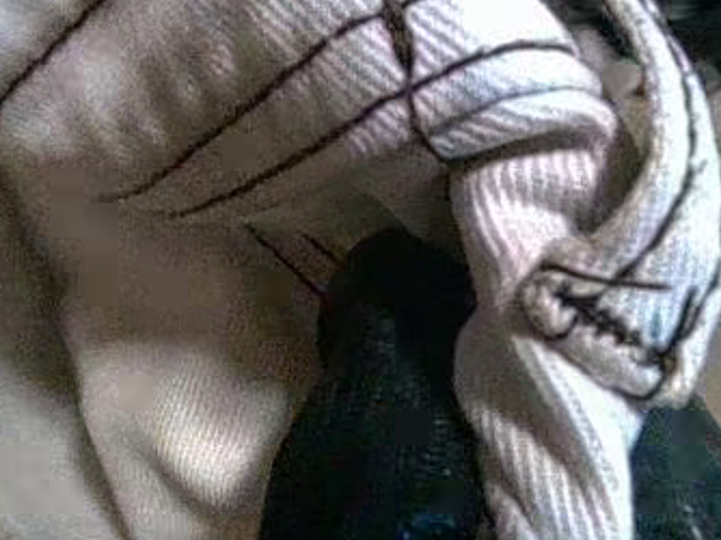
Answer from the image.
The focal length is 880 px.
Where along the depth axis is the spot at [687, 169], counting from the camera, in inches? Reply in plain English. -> Seen from the camera, the spot at [687, 169] lies at a depth of 2.3 inches.
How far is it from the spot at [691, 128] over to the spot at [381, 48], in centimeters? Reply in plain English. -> A string stretched from the spot at [691, 128] to the spot at [381, 48] would measure 2.2 centimeters.
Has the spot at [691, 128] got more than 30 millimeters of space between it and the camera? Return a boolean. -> True
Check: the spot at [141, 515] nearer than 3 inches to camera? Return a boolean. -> False
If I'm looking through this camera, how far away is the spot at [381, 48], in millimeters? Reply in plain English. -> The distance from the camera to the spot at [381, 48] is 59 millimeters.
